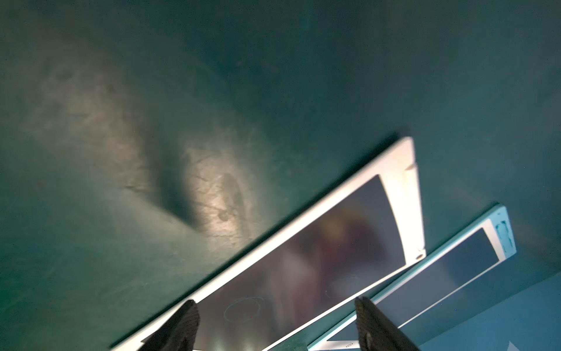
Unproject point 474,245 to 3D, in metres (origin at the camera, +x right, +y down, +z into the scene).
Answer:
(0.241, 0.072, 0.239)

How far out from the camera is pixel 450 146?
0.438ft

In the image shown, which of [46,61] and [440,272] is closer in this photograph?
[46,61]

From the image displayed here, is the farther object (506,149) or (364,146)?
(506,149)

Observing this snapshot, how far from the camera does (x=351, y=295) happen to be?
235 mm

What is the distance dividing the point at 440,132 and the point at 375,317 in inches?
4.43

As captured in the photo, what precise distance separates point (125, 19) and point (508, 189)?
0.309 metres

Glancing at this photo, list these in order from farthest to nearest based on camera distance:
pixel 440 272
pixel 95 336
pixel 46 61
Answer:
pixel 440 272 > pixel 95 336 > pixel 46 61

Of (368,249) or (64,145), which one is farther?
(368,249)

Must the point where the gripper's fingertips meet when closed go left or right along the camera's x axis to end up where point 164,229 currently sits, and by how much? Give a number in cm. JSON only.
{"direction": "left", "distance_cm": 6.3}

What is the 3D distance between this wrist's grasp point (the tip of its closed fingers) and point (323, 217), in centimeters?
5.8

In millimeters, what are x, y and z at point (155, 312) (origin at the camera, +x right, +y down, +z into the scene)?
(-93, 93, 149)

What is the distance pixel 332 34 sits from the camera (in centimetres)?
7.7

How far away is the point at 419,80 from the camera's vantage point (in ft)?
0.325

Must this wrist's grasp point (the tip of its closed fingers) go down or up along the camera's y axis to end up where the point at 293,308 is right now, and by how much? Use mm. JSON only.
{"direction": "down", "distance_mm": 76}

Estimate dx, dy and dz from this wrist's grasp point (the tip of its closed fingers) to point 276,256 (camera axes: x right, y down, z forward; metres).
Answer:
(-0.001, 0.001, 0.052)

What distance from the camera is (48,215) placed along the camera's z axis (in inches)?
3.42

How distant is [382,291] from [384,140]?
0.733 ft

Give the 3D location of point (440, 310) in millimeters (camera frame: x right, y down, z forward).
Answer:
(326, 240, 393)

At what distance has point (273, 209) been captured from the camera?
0.121 meters

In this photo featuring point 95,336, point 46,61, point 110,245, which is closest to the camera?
point 46,61

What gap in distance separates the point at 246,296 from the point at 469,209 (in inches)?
9.02

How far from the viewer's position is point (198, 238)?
0.387 ft

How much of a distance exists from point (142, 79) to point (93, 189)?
0.052 metres

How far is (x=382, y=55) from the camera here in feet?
0.286

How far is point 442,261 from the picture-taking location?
23.9cm

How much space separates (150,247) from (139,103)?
7.7cm
